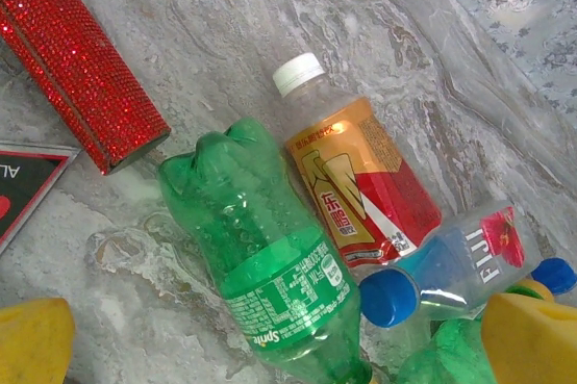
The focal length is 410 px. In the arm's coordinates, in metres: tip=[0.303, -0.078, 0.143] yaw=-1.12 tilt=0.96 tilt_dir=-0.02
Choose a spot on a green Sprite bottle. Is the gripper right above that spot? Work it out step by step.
Green Sprite bottle: at (275, 271)
Where the gripper would land: (129, 322)
Gap right in the image ≈ 0.047 m
Gap up in the image ≈ 0.022 m
Image right, in the arm's axes = (cos(yaw), sin(yaw)) = (cos(-1.12), sin(-1.12)) = (0.436, -0.900)
Image up, in the arm's axes = (-sin(yaw), cos(yaw)) = (0.900, 0.436)
Move = gap right × image right + gap up × image up = 0.047 × (0.436, -0.900) + 0.022 × (0.900, 0.436) = (0.040, -0.033) m
Goal = tip + move = (0.303, -0.078) + (0.040, -0.033) = (0.343, -0.111) m
Length of the move = √(0.040² + (-0.033)²) = 0.052 m
Lined up (within 0.02 m)? 0.052 ≥ 0.02, so no
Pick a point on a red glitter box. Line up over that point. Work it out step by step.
Red glitter box: at (47, 31)
Where the gripper would land: (129, 322)
Gap right in the image ≈ -0.059 m
Gap up in the image ≈ 0.119 m
Image right, in the arm's axes = (cos(yaw), sin(yaw)) = (cos(-1.12), sin(-1.12)) = (0.436, -0.900)
Image up, in the arm's axes = (-sin(yaw), cos(yaw)) = (0.900, 0.436)
Move = gap right × image right + gap up × image up = -0.059 × (0.436, -0.900) + 0.119 × (0.900, 0.436) = (0.081, 0.105) m
Goal = tip + move = (0.303, -0.078) + (0.081, 0.105) = (0.384, 0.027) m
Length of the move = √(0.081² + 0.105²) = 0.133 m
Lined up to begin with (within 0.02 m)? 0.133 ≥ 0.02, so no
